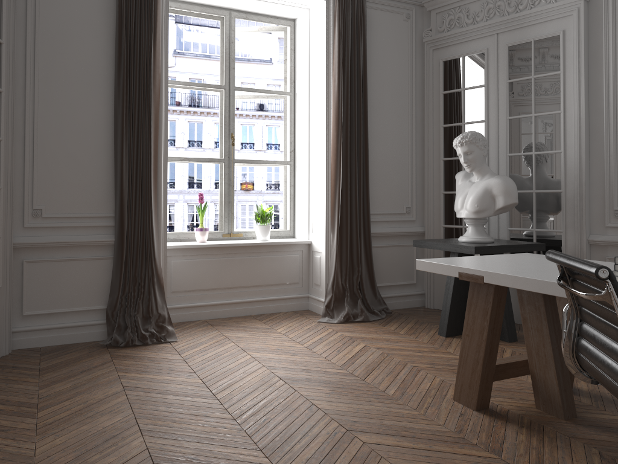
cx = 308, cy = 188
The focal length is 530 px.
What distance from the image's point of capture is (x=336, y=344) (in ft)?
13.3

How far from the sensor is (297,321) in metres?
4.83

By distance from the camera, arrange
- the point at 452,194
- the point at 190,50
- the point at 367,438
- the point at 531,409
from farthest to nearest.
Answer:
the point at 190,50, the point at 452,194, the point at 531,409, the point at 367,438

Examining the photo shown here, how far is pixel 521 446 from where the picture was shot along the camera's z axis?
2365 mm

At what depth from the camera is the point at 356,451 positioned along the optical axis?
91.5 inches

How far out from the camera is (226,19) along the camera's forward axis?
17.6 feet

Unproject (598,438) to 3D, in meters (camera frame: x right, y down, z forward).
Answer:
(1.33, 1.14, 2.44)

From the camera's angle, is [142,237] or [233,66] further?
[233,66]

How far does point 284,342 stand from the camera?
162 inches

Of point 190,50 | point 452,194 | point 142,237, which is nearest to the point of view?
point 142,237

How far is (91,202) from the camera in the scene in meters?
4.16

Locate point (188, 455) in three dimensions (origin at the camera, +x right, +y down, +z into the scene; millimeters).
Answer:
(-514, 1140, 2277)

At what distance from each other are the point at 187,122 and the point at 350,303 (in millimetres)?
4370

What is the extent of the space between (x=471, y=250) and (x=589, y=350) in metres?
2.35

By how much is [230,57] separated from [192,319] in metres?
2.58

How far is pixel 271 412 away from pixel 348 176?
2.64 metres

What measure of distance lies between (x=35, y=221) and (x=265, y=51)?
17.4ft

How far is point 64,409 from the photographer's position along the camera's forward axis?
277 cm

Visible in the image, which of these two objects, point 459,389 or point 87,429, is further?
point 459,389

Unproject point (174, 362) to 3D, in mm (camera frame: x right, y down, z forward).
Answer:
(-905, 1168, 3580)

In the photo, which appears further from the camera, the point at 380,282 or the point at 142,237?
the point at 380,282

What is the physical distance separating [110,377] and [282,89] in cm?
600

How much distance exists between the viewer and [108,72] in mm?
4234
